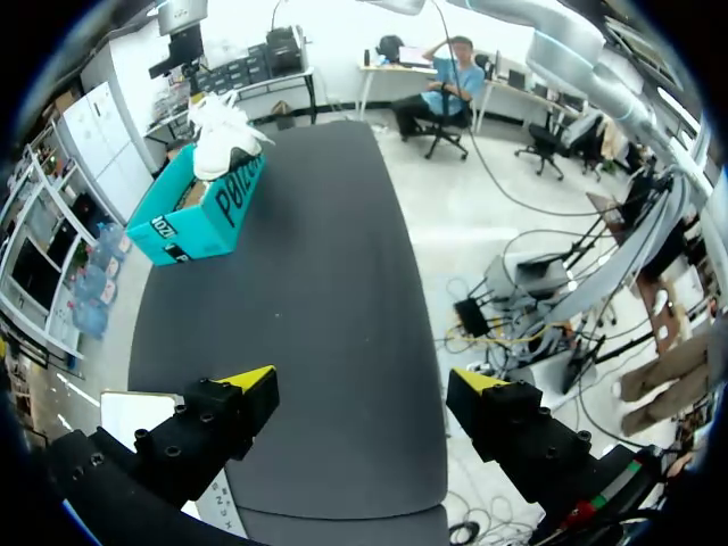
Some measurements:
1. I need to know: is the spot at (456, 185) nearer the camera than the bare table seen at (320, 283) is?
No
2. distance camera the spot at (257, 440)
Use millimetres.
Roughly 305 mm
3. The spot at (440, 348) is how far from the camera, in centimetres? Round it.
Roughly 100 cm
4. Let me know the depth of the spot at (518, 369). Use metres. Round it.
Roughly 0.86 m
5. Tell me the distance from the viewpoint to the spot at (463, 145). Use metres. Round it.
Roughly 2.17 m
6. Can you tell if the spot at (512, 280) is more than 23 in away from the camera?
Yes
